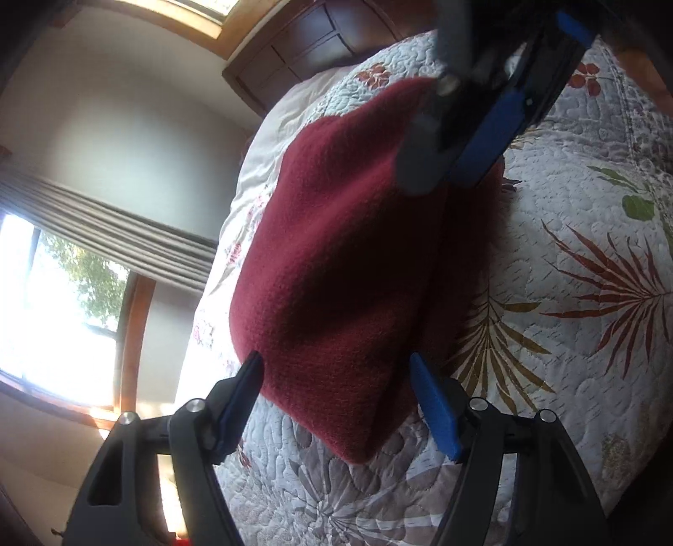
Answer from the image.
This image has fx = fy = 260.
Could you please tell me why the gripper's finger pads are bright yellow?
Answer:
They aren't yellow; the pads are blue.
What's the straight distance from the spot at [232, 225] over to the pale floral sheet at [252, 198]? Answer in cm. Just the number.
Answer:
15.8
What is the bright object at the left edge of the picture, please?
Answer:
It is a wood-framed window with daylight coming through it.
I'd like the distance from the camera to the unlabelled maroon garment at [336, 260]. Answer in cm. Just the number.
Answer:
11.5
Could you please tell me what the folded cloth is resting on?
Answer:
A floral quilt on the bed.
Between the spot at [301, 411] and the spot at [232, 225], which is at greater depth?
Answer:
spot at [232, 225]
